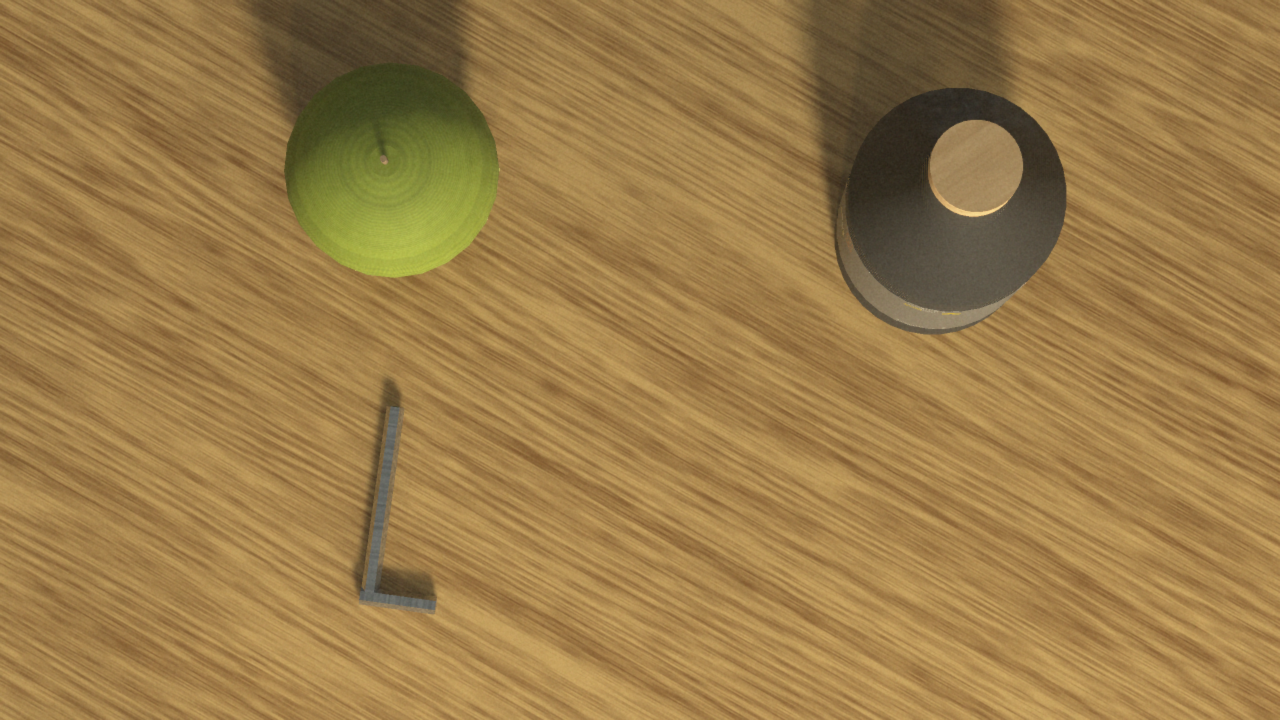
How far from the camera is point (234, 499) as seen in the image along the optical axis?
1.79 metres

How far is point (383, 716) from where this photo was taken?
1.79 meters

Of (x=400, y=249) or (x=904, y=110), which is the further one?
(x=400, y=249)

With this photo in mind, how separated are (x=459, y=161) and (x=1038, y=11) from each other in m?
0.24

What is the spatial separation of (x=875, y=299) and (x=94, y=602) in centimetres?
32.9

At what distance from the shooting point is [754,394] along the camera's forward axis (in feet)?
5.88

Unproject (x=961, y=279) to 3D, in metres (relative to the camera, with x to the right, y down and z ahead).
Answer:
(0.110, -0.028, 1.589)

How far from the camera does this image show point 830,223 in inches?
70.65

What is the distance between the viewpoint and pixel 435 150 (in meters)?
1.73

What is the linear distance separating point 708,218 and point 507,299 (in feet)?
0.28

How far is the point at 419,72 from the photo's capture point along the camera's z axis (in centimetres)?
174.6

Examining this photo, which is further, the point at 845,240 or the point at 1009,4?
the point at 1009,4

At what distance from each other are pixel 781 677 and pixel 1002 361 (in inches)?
5.88

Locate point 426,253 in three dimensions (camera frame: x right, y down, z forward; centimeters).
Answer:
(-8.0, -4.0, 174.0)

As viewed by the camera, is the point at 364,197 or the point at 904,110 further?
the point at 364,197

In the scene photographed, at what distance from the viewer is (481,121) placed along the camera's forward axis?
174.9 centimetres

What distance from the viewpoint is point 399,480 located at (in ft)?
5.88
